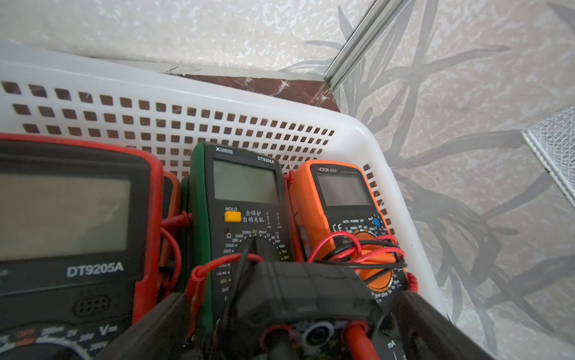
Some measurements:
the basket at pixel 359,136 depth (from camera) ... 0.253 meters
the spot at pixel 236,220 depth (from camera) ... 0.169 meters
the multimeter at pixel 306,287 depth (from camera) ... 0.089 meters
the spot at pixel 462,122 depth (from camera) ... 0.347 meters
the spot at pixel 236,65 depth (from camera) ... 0.376 meters
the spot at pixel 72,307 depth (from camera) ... 0.100 meters
